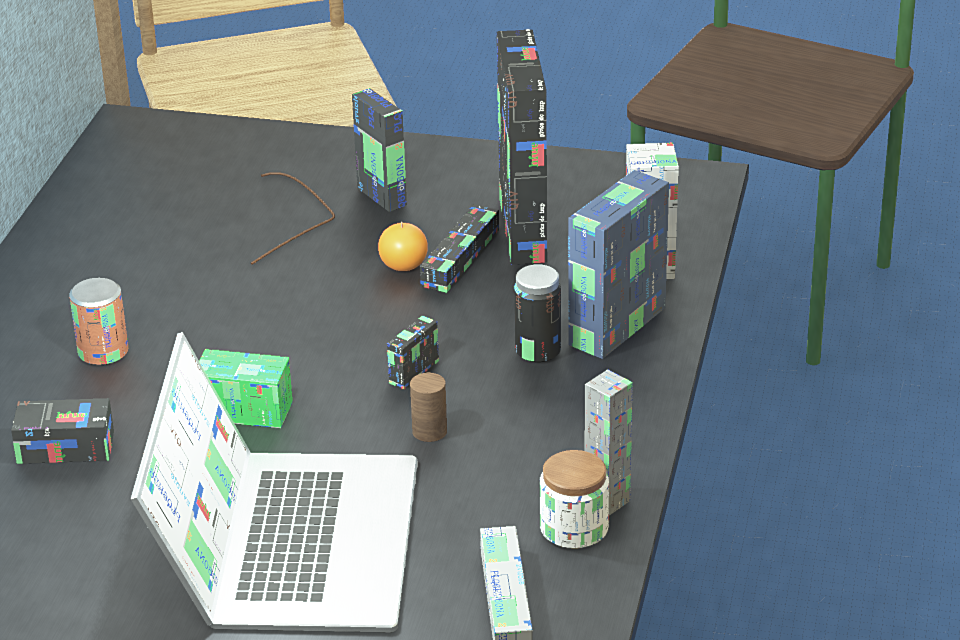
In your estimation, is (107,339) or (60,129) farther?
(60,129)

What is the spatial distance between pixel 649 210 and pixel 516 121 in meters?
0.26

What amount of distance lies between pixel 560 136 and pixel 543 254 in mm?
1624

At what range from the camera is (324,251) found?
3575mm

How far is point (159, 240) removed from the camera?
11.851 feet

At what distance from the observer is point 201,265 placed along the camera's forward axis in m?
3.55

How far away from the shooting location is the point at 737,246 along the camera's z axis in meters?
4.72

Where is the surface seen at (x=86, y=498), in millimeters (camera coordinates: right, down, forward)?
(-530, 241, 3076)

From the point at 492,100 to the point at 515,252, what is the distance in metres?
1.79

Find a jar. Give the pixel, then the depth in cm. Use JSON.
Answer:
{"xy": [574, 499], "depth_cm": 291.9}

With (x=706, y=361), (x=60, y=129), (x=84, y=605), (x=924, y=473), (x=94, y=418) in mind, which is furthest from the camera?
(x=706, y=361)

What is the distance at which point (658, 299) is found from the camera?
11.143 ft

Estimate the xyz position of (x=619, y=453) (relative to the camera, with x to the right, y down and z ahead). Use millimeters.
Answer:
(182, 174, 2980)

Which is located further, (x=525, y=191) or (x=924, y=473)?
(x=924, y=473)

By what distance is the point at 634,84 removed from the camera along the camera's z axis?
17.424 ft

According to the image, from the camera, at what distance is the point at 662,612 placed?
3.80 m

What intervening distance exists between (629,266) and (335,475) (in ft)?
1.77

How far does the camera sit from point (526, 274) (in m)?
3.27
